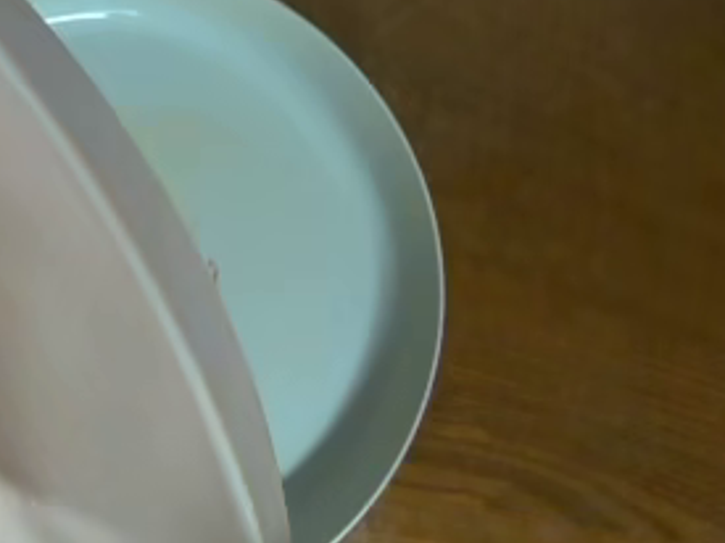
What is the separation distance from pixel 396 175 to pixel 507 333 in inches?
3.85

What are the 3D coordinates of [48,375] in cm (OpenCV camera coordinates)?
(-4.3, 1.4, 11.4)

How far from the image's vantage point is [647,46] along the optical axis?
39.5cm

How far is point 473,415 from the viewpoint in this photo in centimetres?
32.4

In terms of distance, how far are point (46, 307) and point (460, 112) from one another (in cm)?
25.0

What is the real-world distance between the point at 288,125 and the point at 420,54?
0.088 metres

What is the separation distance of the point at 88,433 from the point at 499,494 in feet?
0.778

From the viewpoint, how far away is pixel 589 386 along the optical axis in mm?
355

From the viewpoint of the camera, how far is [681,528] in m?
0.371

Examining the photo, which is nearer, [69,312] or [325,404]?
[69,312]

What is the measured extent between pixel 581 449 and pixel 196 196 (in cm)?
19.0

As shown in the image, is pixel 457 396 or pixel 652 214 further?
pixel 652 214

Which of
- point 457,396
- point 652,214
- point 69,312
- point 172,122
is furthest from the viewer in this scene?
point 652,214

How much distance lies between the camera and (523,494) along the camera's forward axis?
332mm

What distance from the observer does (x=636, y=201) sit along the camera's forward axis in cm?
38.0

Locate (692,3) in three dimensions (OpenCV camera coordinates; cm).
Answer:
(15.0, -12.3, 41.3)

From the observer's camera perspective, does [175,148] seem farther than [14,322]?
Yes

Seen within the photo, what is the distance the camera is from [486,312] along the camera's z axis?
0.333m

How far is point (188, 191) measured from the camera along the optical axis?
0.256 meters

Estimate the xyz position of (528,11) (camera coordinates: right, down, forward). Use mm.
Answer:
(67, -106, 362)

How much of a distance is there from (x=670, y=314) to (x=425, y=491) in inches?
5.72

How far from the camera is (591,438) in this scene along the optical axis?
352mm

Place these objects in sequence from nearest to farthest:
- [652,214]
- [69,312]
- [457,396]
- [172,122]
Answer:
[69,312], [172,122], [457,396], [652,214]
